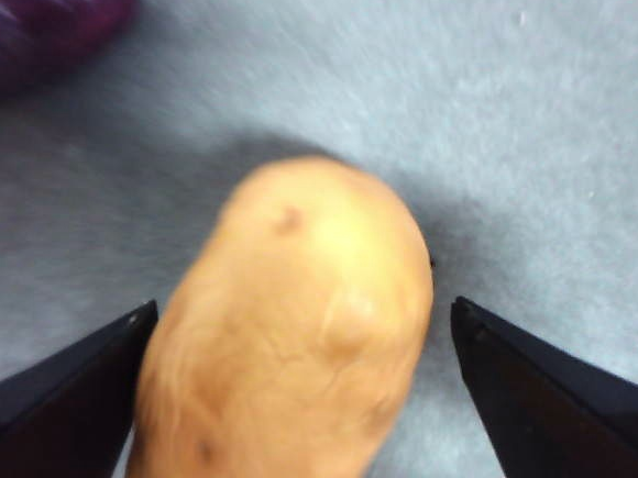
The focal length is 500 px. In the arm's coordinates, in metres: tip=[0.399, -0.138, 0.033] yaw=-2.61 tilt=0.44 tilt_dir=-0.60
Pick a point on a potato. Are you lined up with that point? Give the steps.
Potato: at (288, 323)
Going straight down, the gripper lands at: (306, 316)
Error right in the picture ~ 0.004 m
Error up in the picture ~ 0.005 m
Picture right, in the arm's axes = (cos(yaw), sin(yaw)) = (cos(-2.61), sin(-2.61)) = (-0.862, -0.507)
Picture up, in the arm's axes = (-sin(yaw), cos(yaw)) = (0.507, -0.862)
Move = error right * picture right + error up * picture up = 0.004 * (-0.862, -0.507) + 0.005 * (0.507, -0.862) = (-0.001, -0.006) m
Target = tip + move = (0.399, -0.138) + (-0.001, -0.006) = (0.398, -0.144) m
Distance to move = sqrt((-0.001)**2 + (-0.006)**2) = 0.006 m
Lined up (within 0.02 m)? 0.006 < 0.02, so yes
